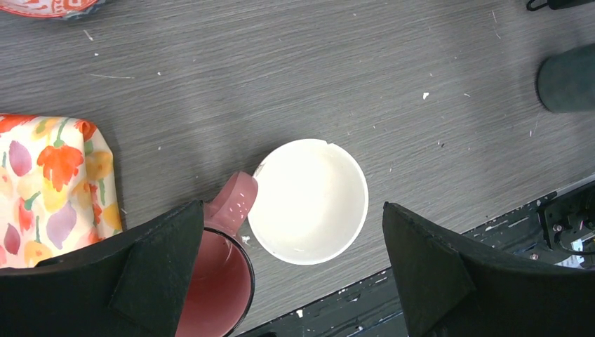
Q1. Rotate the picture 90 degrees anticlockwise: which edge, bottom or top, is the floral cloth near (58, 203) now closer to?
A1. bottom

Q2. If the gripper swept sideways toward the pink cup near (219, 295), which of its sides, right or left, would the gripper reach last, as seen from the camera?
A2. left

